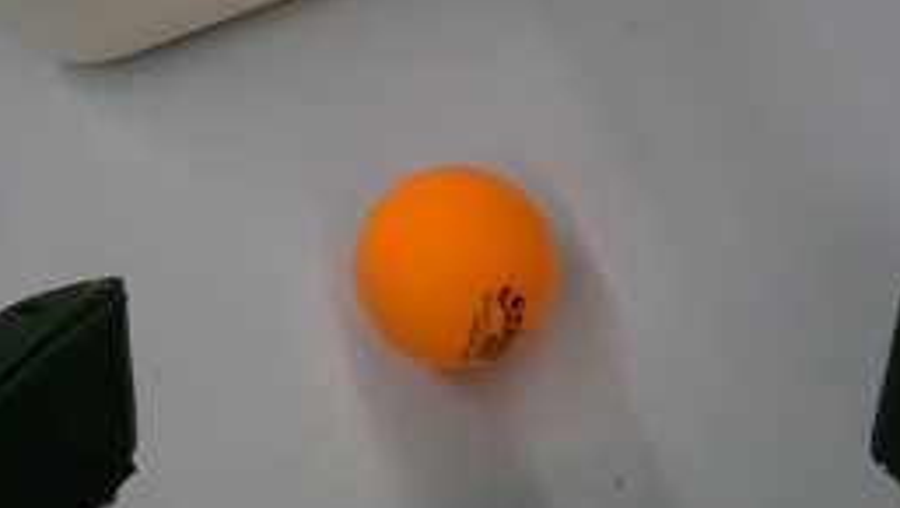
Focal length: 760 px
Tell me the width of the orange ball in the real world.
Options: 108 mm | 64 mm | 23 mm | 38 mm
38 mm
Depth to the orange ball, please.
Options: 138 mm | 84 mm
138 mm
